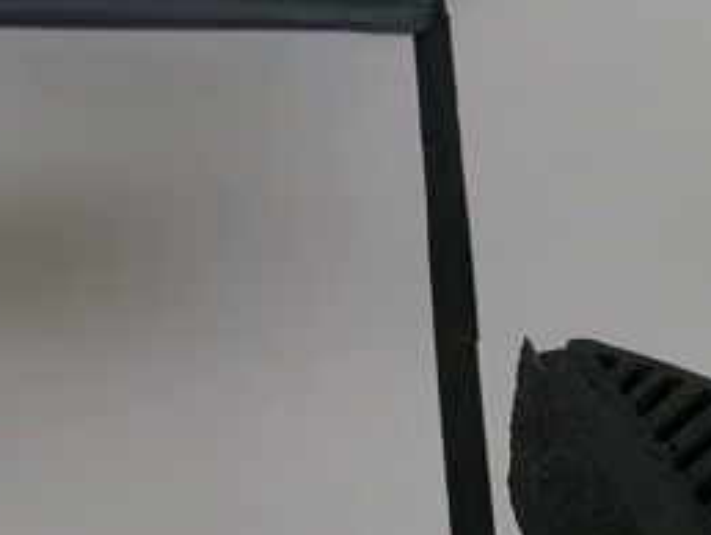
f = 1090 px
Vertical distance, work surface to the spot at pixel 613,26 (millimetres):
0
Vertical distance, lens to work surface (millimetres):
428
